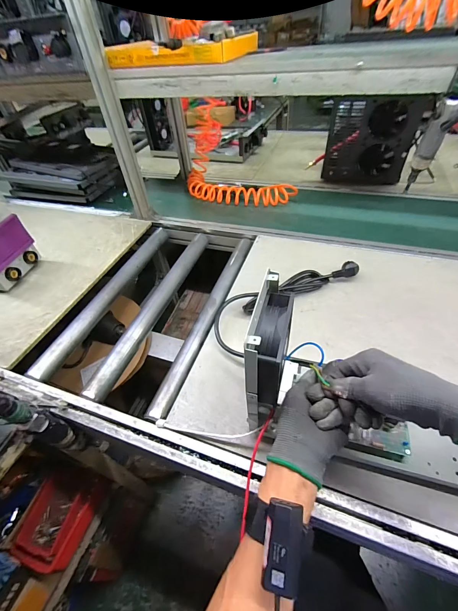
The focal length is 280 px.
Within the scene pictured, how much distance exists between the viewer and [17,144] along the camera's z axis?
4.428 ft

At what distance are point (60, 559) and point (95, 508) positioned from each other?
115 millimetres

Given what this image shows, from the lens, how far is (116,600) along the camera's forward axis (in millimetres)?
886

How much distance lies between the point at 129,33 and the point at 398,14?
0.946m

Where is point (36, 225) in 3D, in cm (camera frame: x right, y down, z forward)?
(-70.6, -29.6, 104.1)

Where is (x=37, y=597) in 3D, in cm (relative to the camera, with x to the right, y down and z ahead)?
(-43.3, 66.0, 64.1)

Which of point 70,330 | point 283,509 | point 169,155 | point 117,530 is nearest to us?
point 283,509

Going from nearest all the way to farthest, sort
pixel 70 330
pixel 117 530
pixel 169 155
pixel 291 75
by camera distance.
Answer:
pixel 291 75 → pixel 70 330 → pixel 117 530 → pixel 169 155

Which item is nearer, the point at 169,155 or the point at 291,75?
the point at 291,75

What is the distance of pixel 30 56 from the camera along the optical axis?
0.713 metres

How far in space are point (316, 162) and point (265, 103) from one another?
51.96 inches

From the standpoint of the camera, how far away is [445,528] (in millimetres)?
375

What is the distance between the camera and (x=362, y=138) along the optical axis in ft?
3.205

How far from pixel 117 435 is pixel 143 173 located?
1134 mm

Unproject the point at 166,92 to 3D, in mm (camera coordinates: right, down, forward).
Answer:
(-161, -545, 725)

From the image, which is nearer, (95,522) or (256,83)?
(256,83)

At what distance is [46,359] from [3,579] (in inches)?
19.15

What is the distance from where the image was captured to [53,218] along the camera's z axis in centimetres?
106.3

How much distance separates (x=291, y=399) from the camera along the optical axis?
0.372m

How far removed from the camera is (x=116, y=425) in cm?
50.5

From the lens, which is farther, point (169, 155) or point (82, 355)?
point (169, 155)

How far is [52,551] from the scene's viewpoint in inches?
24.96

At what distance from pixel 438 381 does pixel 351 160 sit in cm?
99.2
